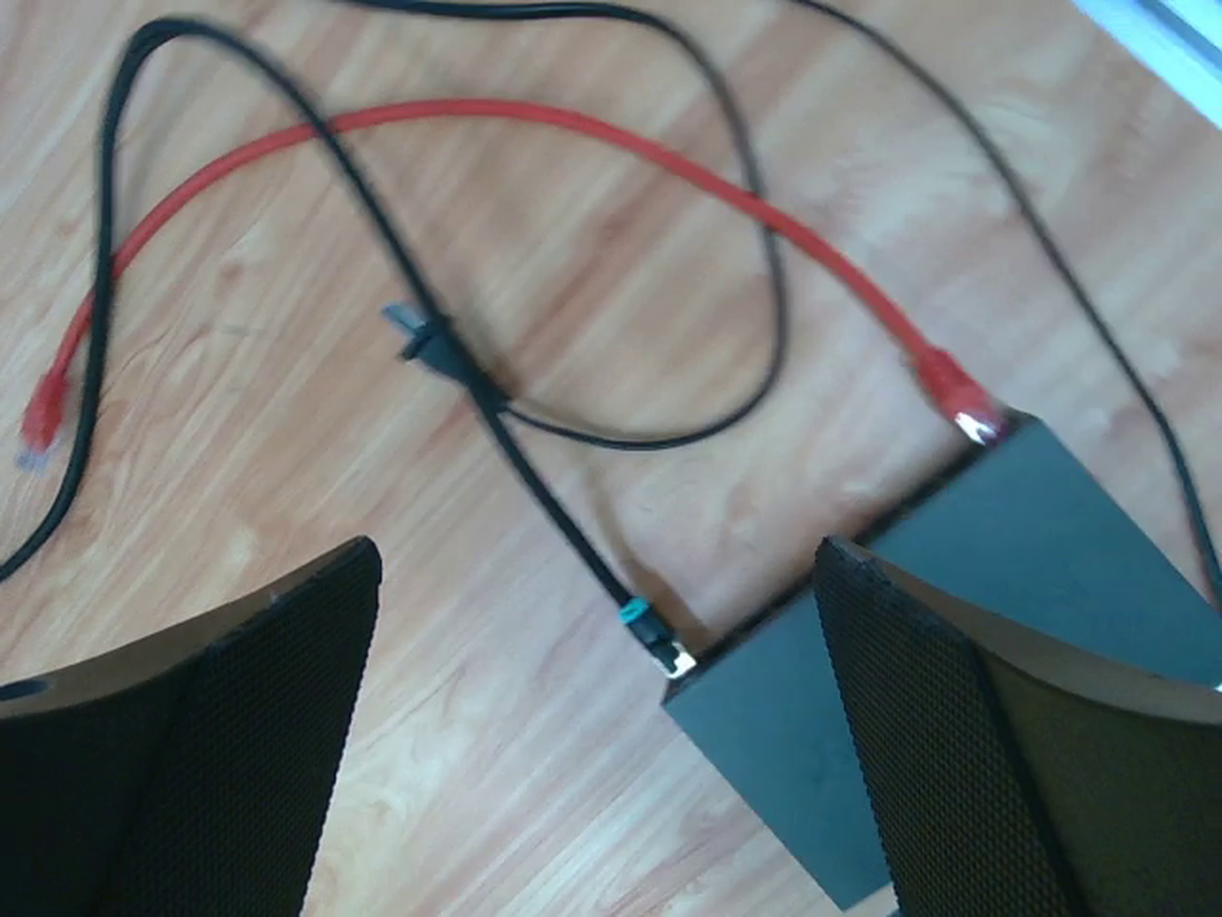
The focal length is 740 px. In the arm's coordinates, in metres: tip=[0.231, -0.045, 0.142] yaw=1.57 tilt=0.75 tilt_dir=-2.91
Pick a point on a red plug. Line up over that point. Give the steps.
Red plug: at (961, 400)
Going straight down, the gripper lands at: (675, 461)
Error right in the image ~ 0.093 m
Error up in the image ~ 0.025 m
Image right, in the arm's axes = (cos(yaw), sin(yaw)) = (cos(1.57), sin(1.57)) = (0.001, 1.000)
Image up, in the arm's axes = (-sin(yaw), cos(yaw)) = (-1.000, 0.001)
Move = error right * image right + error up * image up = 0.093 * (0.001, 1.000) + 0.025 * (-1.000, 0.001) = (-0.025, 0.093) m
Target = tip + move = (0.231, -0.045) + (-0.025, 0.093) = (0.206, 0.048) m
Length of the move = sqrt((-0.025)**2 + 0.093**2) = 0.096 m
Lined up already (within 0.02 m)? 0.096 >= 0.02, so no
